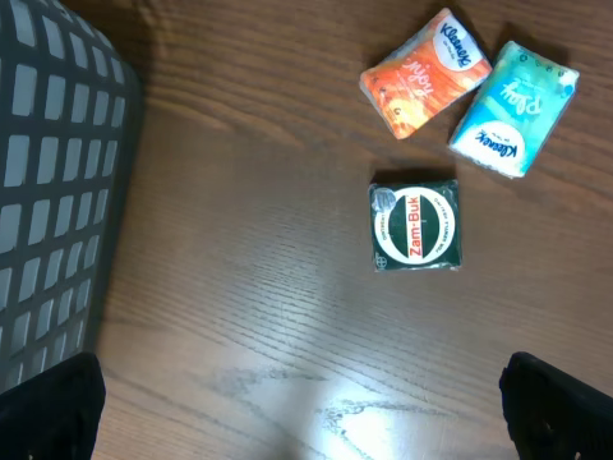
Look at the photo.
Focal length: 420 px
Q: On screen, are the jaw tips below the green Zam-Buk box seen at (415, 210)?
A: Yes.
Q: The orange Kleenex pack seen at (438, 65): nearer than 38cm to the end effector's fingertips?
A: Yes.
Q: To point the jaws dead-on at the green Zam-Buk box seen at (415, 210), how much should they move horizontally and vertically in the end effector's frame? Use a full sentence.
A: It's 8cm to the right and 4cm down in the gripper's frame.
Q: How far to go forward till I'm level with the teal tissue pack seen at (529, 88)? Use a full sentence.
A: The teal tissue pack seen at (529, 88) lies ahead of the gripper tips, along the gripper axis, by 21cm.
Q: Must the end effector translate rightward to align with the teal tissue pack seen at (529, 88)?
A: Yes.
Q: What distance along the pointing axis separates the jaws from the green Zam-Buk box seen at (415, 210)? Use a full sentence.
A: To be level with the green Zam-Buk box seen at (415, 210), the gripper must still advance 20cm.
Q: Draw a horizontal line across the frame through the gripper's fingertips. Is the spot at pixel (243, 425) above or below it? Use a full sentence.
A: The spot at pixel (243, 425) appears below the gripper's fingertips in the frame.
